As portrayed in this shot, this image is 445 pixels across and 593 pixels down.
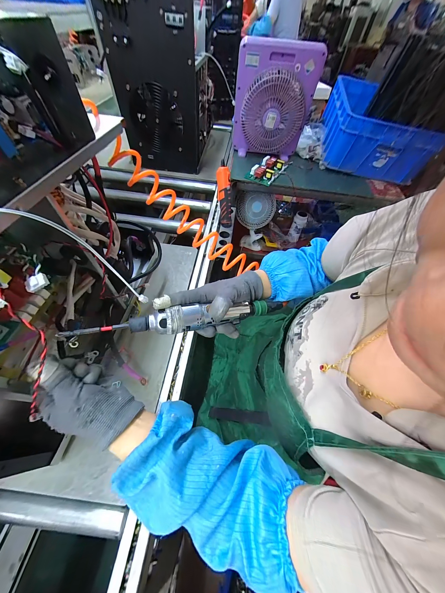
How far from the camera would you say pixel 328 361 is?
231 mm

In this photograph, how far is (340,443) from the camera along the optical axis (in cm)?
17.8

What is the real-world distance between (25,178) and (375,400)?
1.554 ft

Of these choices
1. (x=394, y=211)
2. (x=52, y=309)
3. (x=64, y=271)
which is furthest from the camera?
(x=52, y=309)

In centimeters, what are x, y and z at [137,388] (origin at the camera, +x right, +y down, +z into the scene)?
(-17.9, 19.3, 41.4)

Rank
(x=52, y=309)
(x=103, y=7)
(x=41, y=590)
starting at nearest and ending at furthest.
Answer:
(x=52, y=309)
(x=103, y=7)
(x=41, y=590)

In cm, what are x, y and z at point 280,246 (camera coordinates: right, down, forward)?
(33.4, -28.6, 112.5)

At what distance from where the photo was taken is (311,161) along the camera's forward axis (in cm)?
93.2

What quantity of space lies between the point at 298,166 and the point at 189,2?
570 millimetres

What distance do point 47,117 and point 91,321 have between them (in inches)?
12.95

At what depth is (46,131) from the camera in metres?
0.244

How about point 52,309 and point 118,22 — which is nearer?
point 52,309

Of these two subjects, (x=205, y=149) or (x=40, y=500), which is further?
(x=205, y=149)

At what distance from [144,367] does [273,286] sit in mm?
324

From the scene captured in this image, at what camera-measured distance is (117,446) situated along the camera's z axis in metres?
0.231

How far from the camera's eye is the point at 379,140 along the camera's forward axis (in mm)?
780

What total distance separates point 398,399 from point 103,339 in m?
0.474

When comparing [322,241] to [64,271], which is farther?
[322,241]

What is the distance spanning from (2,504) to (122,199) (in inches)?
33.89

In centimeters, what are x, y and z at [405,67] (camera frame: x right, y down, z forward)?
(59.6, -74.5, 63.7)

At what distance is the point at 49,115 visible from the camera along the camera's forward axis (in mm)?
235

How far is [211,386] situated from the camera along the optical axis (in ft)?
1.848

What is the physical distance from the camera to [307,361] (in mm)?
251
